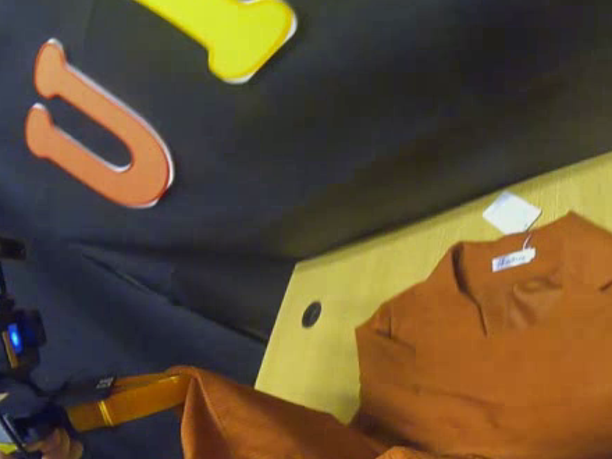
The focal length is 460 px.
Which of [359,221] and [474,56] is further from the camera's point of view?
[359,221]

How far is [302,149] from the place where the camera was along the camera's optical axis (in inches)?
20.64

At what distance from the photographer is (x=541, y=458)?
0.280 meters

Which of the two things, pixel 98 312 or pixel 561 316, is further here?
pixel 98 312

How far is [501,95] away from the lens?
14.90 inches

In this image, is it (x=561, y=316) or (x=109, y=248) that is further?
(x=109, y=248)

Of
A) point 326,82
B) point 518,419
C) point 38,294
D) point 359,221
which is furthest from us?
point 38,294

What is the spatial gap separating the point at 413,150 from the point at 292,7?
0.755ft

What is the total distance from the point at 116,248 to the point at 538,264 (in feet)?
2.401

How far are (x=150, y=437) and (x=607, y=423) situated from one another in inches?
47.39

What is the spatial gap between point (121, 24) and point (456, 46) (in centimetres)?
35.0

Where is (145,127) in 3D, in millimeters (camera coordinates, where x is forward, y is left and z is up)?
(553, 218, 153)

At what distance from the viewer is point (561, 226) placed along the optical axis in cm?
42.9

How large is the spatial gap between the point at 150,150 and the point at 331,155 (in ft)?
0.857

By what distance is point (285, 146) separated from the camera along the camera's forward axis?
525 mm

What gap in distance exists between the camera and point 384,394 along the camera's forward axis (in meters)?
0.497

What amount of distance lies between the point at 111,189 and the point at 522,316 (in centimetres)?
63.2

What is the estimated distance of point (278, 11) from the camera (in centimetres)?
35.3

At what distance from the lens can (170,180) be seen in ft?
2.087

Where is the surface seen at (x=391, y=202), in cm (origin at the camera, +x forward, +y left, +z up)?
(61.8, -11.9, 4.4)

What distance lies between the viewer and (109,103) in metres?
0.532

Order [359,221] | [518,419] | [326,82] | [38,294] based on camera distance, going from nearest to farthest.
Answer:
[518,419], [326,82], [359,221], [38,294]

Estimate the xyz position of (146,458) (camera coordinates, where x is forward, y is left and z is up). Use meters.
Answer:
(1.080, 0.508, -0.712)
